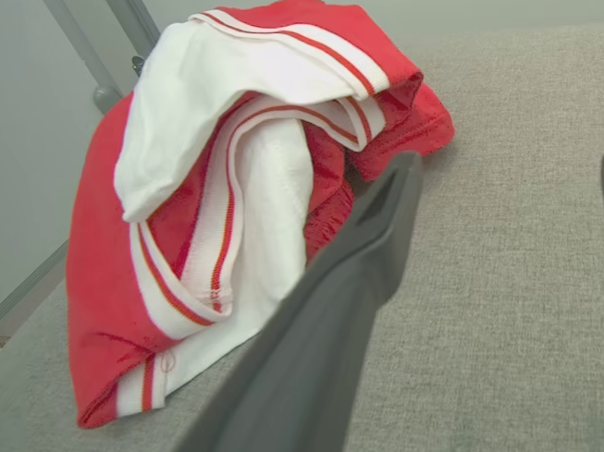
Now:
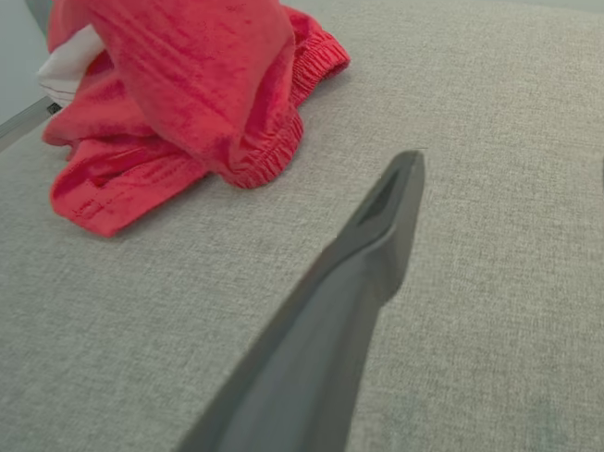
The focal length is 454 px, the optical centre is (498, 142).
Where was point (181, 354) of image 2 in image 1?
hidden
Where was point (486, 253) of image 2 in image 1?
[550, 306]
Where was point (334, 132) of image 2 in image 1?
hidden
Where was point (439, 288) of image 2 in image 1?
[506, 351]
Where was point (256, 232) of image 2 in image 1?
hidden
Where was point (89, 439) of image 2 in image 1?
out of view
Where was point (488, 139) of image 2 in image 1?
[535, 179]
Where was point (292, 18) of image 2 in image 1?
hidden
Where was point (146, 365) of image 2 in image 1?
out of view
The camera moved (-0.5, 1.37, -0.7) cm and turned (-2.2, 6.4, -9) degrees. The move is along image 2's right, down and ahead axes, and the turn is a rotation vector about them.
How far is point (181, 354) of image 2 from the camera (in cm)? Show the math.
Match in image 1: hidden, so can't triangulate
Depth ~ 16.6 cm
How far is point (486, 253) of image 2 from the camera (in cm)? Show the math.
Match in image 1: (550, 306)
Lens distortion: small
With the camera's turn undone = (550, 306) rotated by (2.2, -6.4, 9) degrees = (474, 288)
Parallax in y = 288 - 253 = 35 px
Pixels from centre = 288 - 142 = 146 px
Depth = (focal length * move down - pixels from centre * move ahead) / parallax = (454 * 1.37 - 146 * (-0.7)) / 35 = (621.98 - (-102.2)) / 35 = 724.18 / 35 = 20.7 cm
